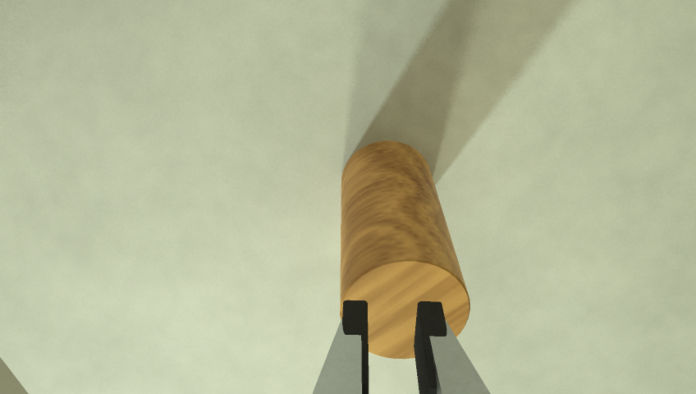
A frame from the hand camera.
> Let me know the depth of the cylinder near (396,246).
From where the picture was taken, the cylinder near (396,246) is about 16.8 cm away.
> please estimate depth for the point at (74,4)
The scene depth at the point at (74,4) is 21.0 cm.
> Range to the point at (217,361)?
The scene depth at the point at (217,361) is 30.5 cm.
> For my depth test, please say which of the point at (372,213) and the point at (168,245) is the farther object.
Checking the point at (372,213) against the point at (168,245), the farther from the camera turns out to be the point at (168,245).
